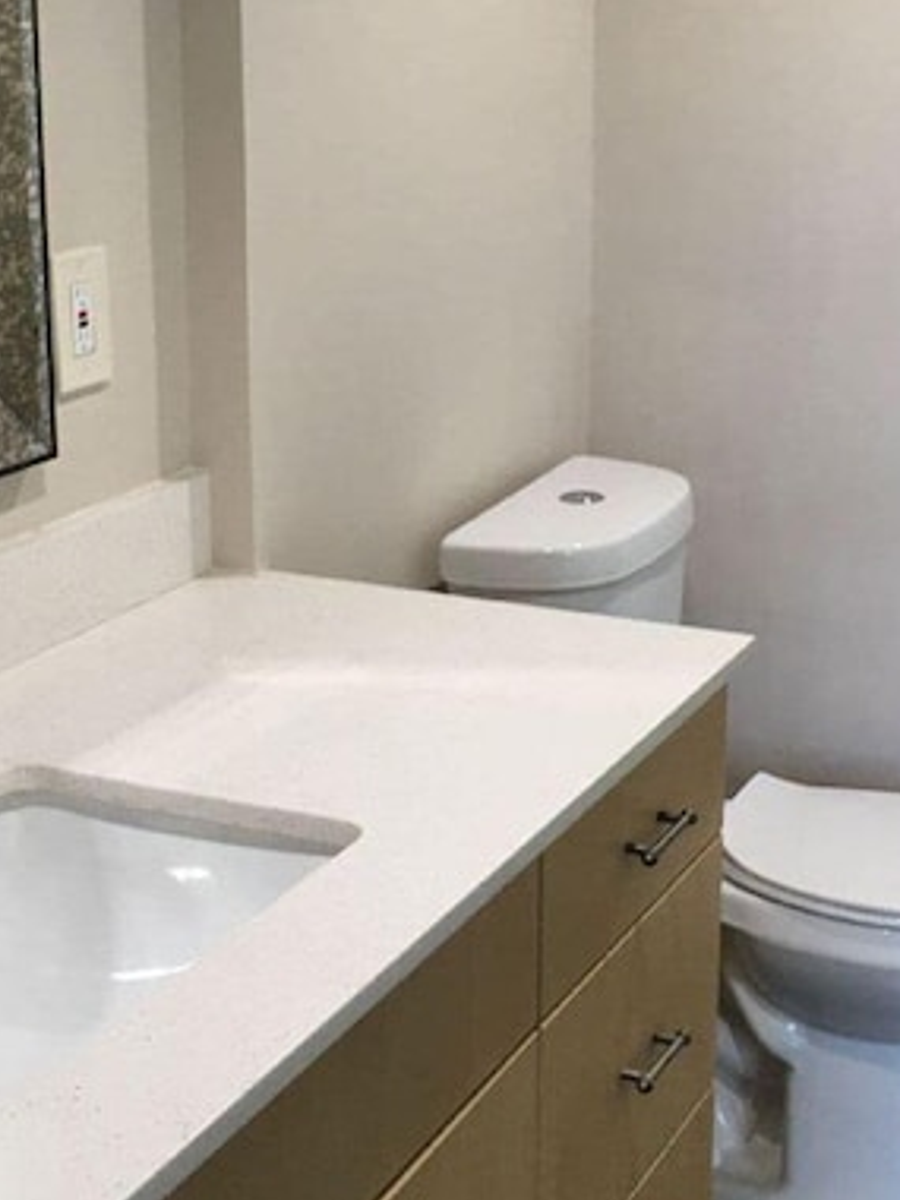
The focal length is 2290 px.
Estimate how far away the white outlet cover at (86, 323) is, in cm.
209.0
